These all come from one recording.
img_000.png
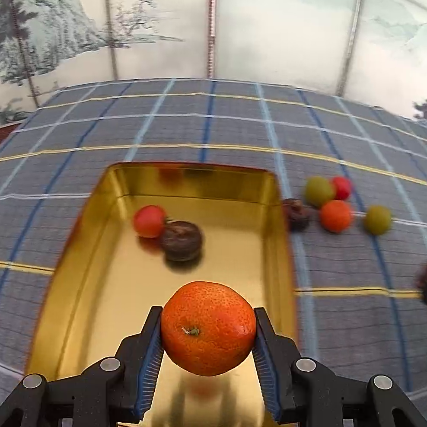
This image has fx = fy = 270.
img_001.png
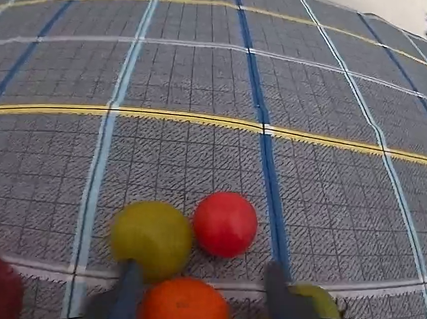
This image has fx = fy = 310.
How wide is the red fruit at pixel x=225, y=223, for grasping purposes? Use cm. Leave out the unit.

3.1

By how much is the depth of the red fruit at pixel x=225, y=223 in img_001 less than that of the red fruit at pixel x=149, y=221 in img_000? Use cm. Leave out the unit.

10.6

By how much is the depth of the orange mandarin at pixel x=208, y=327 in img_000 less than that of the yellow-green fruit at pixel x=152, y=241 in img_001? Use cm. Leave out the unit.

2.6

